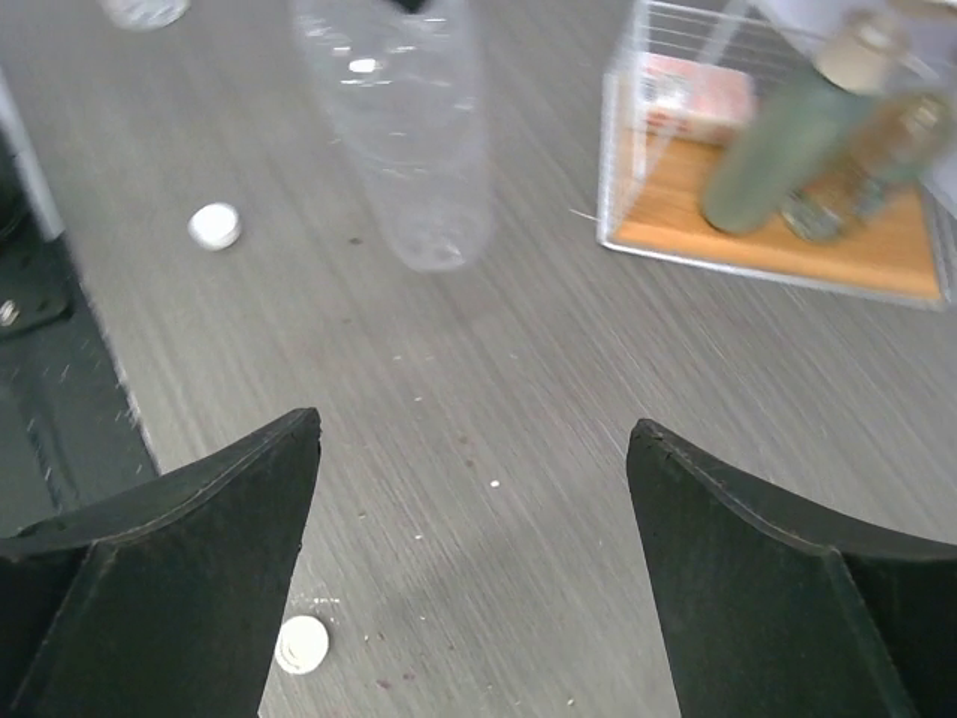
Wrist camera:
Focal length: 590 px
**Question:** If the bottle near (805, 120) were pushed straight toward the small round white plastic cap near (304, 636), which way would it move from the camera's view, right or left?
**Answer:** left

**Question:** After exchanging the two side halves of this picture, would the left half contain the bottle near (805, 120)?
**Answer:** yes

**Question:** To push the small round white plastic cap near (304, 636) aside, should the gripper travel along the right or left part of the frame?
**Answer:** left

